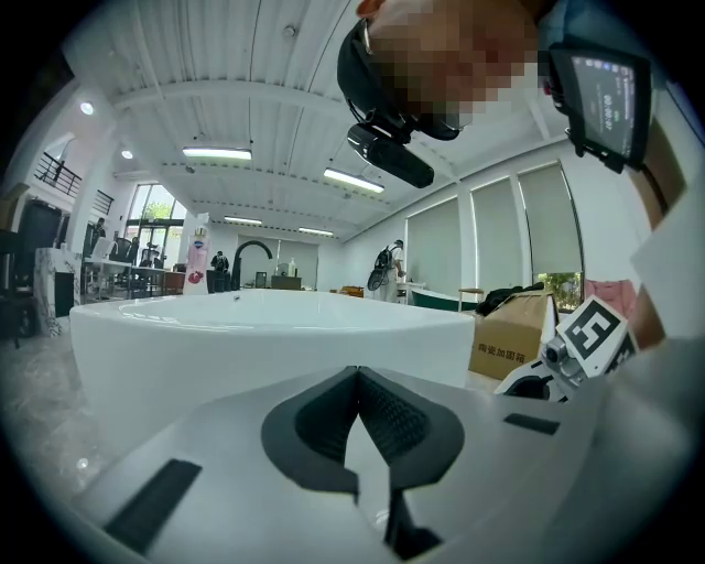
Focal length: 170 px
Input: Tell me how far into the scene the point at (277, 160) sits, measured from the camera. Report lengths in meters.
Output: 2.533 meters
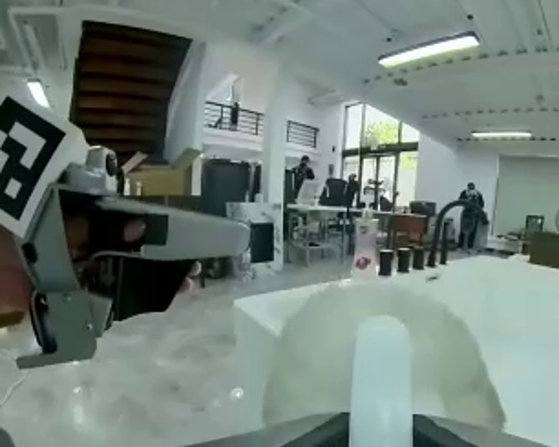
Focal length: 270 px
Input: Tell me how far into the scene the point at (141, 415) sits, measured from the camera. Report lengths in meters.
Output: 0.976 meters
